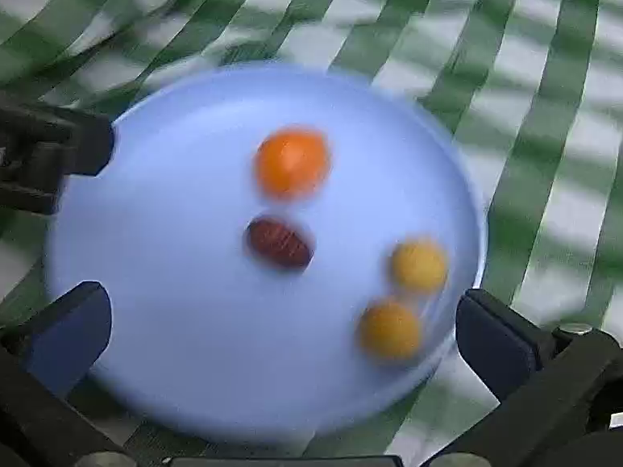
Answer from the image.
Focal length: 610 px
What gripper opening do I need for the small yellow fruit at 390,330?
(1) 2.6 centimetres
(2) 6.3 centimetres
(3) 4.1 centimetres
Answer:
(1) 2.6 centimetres
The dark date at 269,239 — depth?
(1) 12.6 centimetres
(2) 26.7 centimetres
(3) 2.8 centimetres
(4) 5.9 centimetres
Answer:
(2) 26.7 centimetres
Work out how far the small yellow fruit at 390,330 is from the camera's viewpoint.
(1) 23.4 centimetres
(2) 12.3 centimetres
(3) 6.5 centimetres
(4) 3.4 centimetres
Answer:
(1) 23.4 centimetres
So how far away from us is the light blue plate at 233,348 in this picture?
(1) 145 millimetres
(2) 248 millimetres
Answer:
(2) 248 millimetres
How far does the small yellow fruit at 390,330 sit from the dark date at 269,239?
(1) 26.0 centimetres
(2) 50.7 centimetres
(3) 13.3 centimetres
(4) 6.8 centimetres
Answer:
(4) 6.8 centimetres
